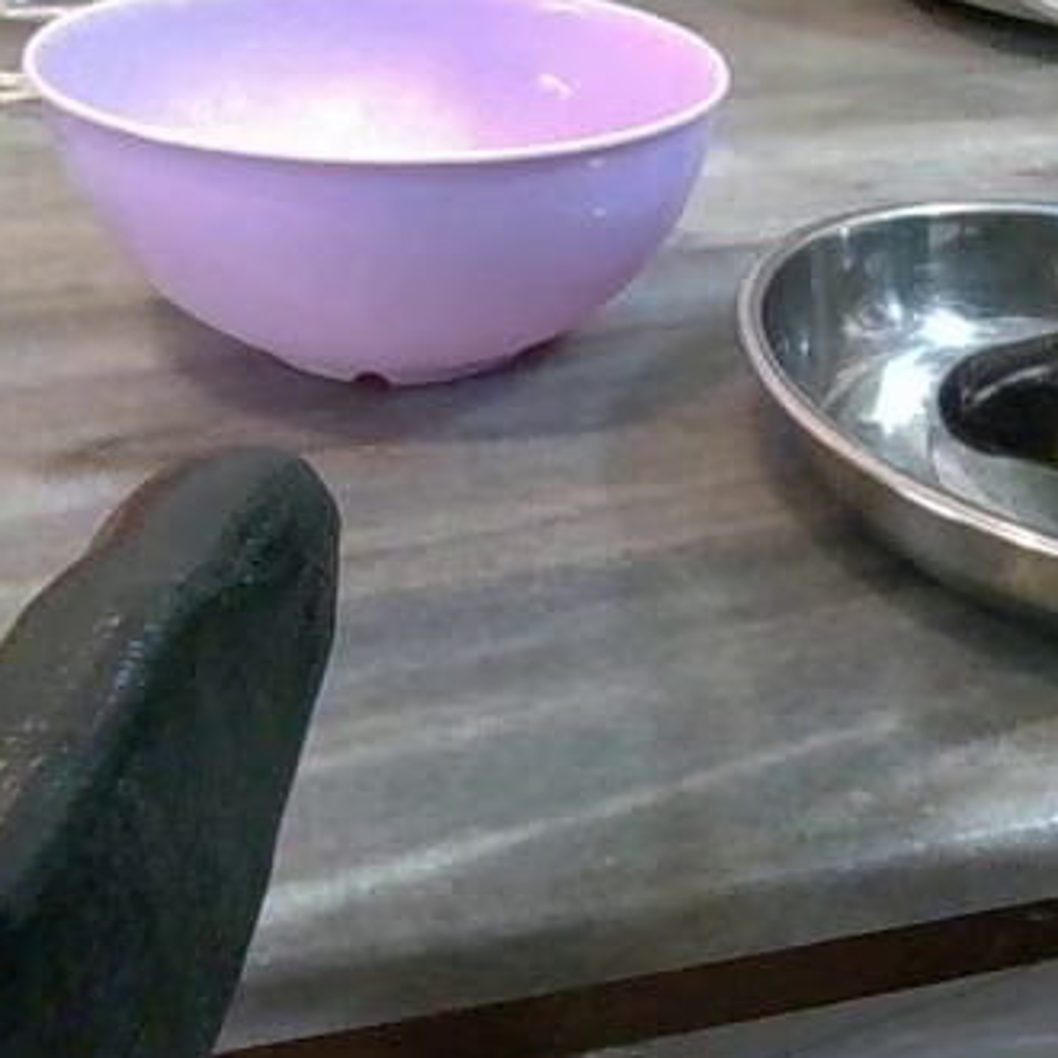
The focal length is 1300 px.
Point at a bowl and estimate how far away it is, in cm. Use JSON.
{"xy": [389, 177], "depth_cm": 21.4}
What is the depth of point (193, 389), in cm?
26.8
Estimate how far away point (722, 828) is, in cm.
17.9
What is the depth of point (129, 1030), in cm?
6.6
